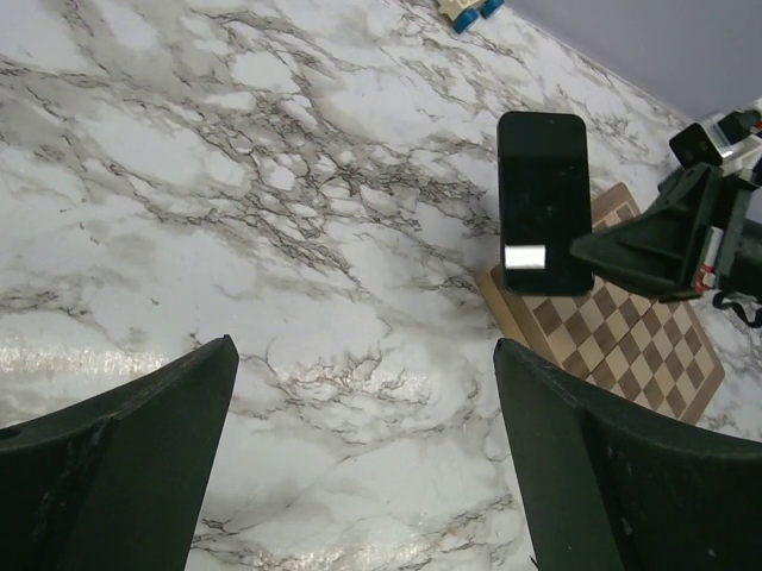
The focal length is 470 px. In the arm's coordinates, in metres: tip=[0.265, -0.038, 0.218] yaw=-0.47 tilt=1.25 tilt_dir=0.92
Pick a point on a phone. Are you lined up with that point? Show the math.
Phone: pixel (543, 202)
Going straight down, the gripper lands at: (228, 402)
Gap right in the image ~ 0.194 m
Gap up in the image ~ 0.148 m
Image right, in the arm's axes = (cos(yaw), sin(yaw)) = (cos(-0.47), sin(-0.47)) = (0.892, -0.453)
Image up, in the arm's axes = (-sin(yaw), cos(yaw)) = (0.453, 0.892)
Move = gap right * image right + gap up * image up = 0.194 * (0.892, -0.453) + 0.148 * (0.453, 0.892) = (0.240, 0.044) m
Goal = tip + move = (0.265, -0.038) + (0.240, 0.044) = (0.505, 0.006) m
Length of the move = sqrt(0.240**2 + 0.044**2) = 0.244 m
Lined up (within 0.02 m)? 0.244 >= 0.02, so no
